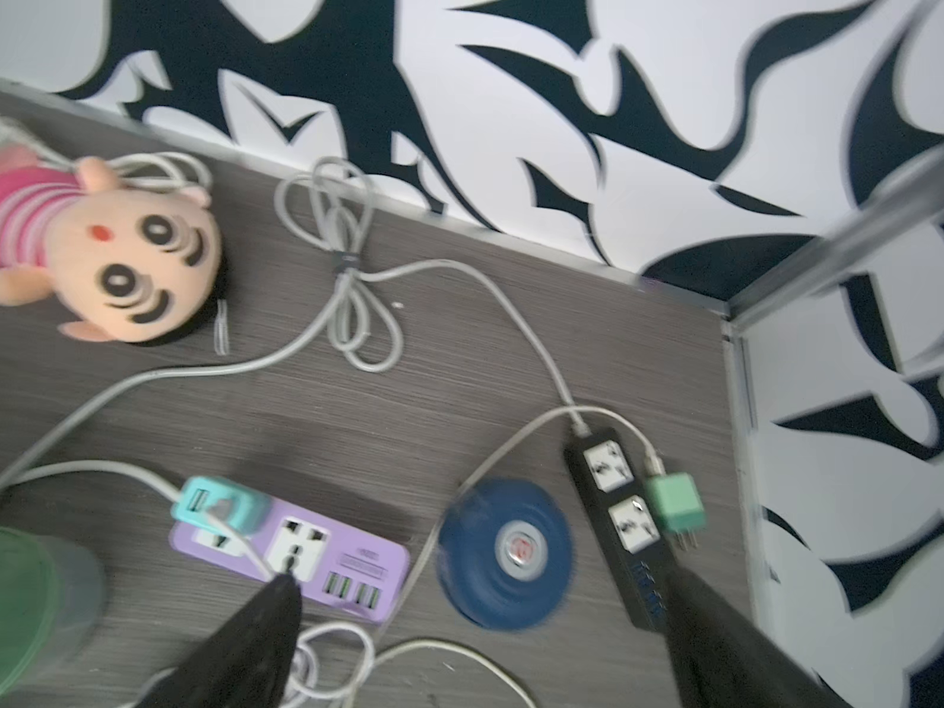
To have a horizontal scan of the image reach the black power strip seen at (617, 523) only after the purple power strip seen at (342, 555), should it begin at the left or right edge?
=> left
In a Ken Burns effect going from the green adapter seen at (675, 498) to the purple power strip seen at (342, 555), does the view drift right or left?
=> left
